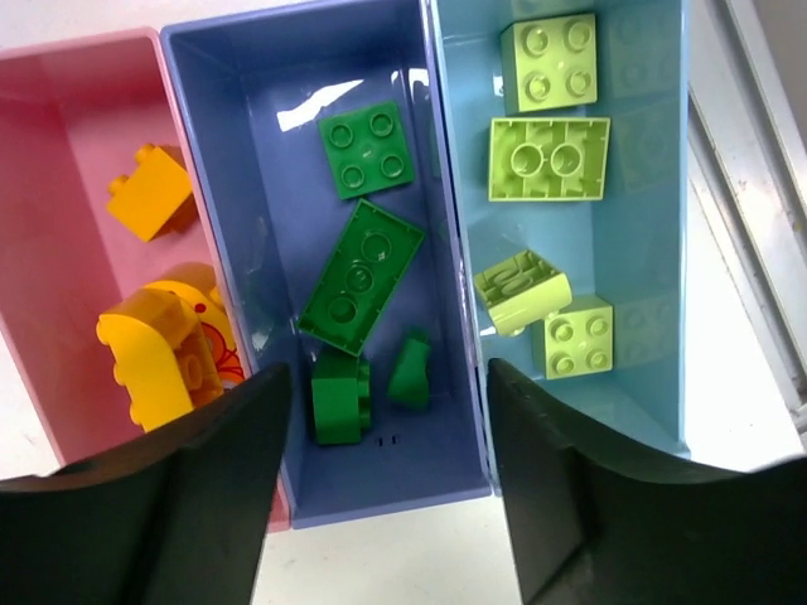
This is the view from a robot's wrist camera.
- If I flick the pink bin at 82,101 sideways toward whichever left-or-right border of the image is closest, does it go left or right?
= left
- Which way should the orange-yellow brick at 149,195 be pushed to move it toward the middle of the photo, left or right?
= right
